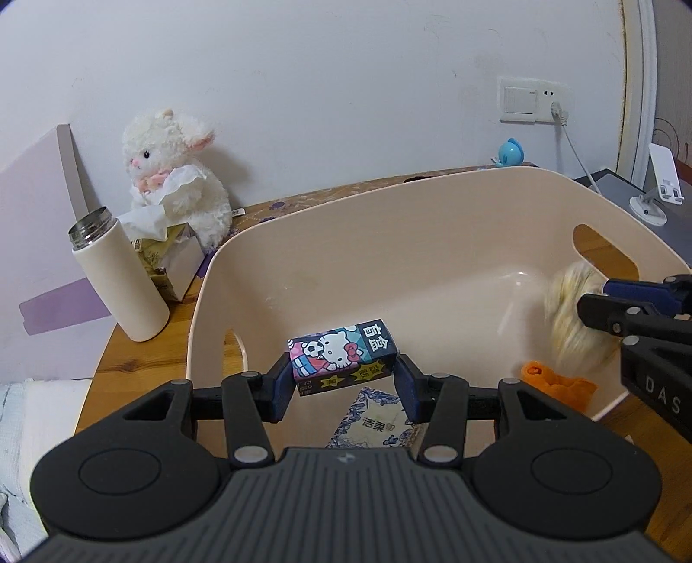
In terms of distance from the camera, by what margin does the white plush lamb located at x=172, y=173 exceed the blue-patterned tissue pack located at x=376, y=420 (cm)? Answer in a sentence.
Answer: In this image, the white plush lamb located at x=172, y=173 is behind the blue-patterned tissue pack located at x=376, y=420 by roughly 18.5 cm.
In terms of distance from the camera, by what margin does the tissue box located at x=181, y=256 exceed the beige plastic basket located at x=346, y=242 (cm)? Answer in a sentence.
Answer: In this image, the tissue box located at x=181, y=256 is behind the beige plastic basket located at x=346, y=242 by roughly 12.5 cm.
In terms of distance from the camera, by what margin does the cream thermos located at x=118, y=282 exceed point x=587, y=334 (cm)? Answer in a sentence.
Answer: In this image, the cream thermos located at x=118, y=282 is behind point x=587, y=334 by roughly 9.1 cm.
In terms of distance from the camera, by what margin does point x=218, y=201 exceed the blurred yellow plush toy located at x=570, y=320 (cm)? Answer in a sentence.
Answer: In this image, point x=218, y=201 is behind the blurred yellow plush toy located at x=570, y=320 by roughly 26.1 cm.
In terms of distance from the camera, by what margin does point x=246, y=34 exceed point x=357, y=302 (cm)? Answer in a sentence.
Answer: In this image, point x=246, y=34 is behind point x=357, y=302 by roughly 7.7 cm.
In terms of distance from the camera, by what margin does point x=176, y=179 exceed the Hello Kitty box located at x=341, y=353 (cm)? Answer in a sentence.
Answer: In this image, point x=176, y=179 is behind the Hello Kitty box located at x=341, y=353 by roughly 23.5 cm.
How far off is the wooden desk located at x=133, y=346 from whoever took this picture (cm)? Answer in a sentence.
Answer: The camera is separated from the wooden desk located at x=133, y=346 by 31.5 cm.
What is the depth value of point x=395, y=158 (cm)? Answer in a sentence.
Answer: In this image, the depth of point x=395, y=158 is roughly 52.7 cm.
